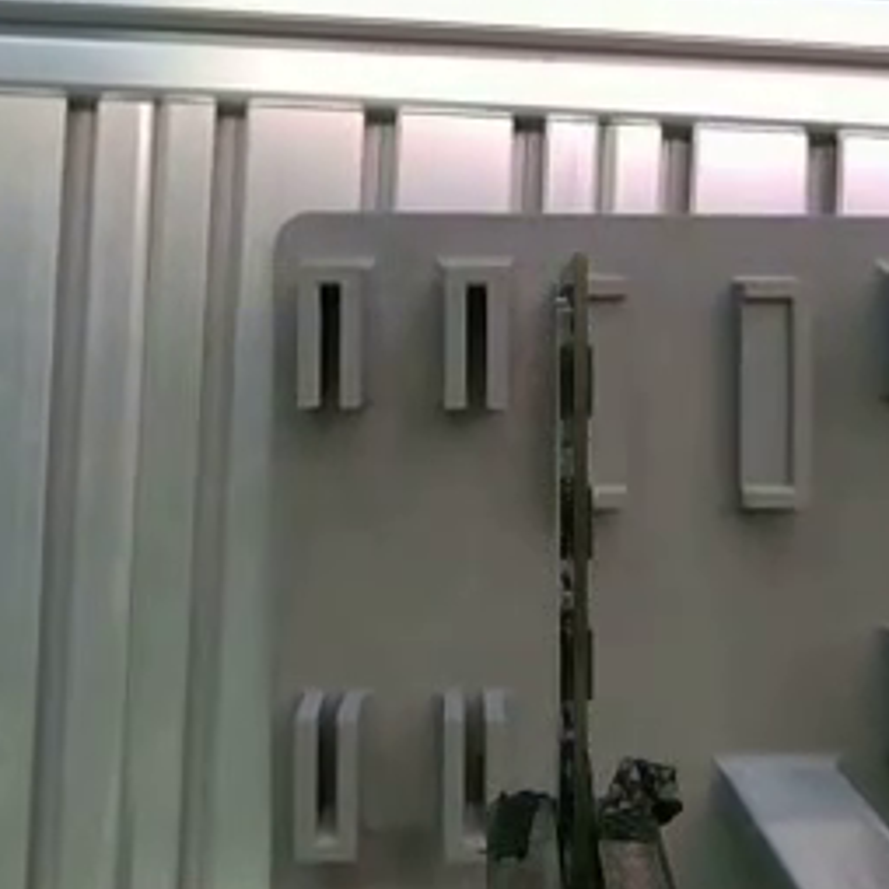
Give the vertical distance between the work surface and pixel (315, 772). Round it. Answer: 3 cm
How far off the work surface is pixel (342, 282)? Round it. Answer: 3 cm
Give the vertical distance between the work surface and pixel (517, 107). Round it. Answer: 0 cm
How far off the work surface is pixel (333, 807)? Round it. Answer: 2 cm
